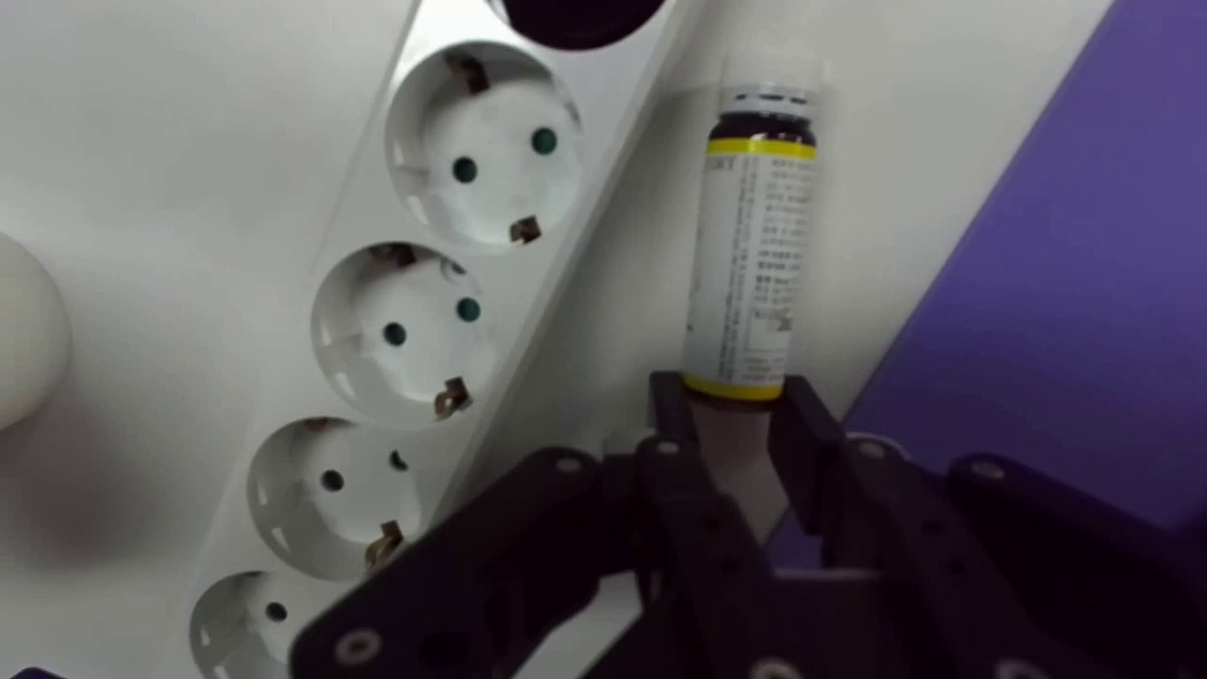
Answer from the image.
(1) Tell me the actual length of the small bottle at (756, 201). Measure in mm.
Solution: I'd guess 77 mm.
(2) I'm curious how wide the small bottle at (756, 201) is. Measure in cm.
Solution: roughly 2.4 cm
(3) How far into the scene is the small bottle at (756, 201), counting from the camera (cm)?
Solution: Its depth is about 15.1 cm.
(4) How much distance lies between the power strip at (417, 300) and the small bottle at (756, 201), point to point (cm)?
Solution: ~8.0 cm
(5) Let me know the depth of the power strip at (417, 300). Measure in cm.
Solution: 16.0 cm, roughly.
